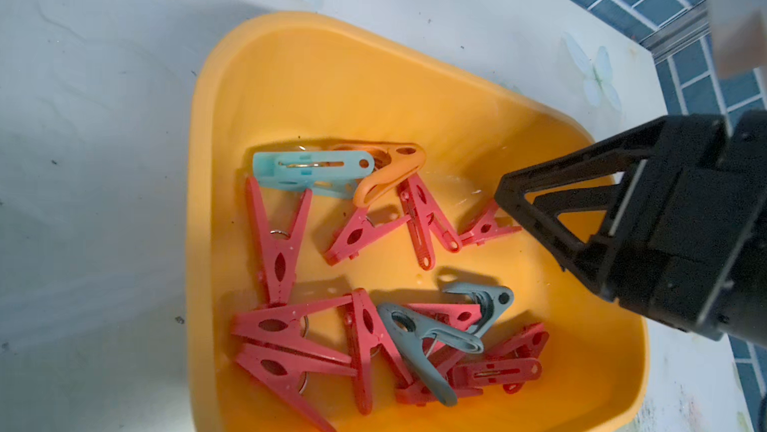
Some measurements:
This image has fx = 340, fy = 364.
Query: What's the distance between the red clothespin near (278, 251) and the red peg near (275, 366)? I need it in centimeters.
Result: 4.7 centimeters
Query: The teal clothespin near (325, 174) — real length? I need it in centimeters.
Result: 5.6 centimeters
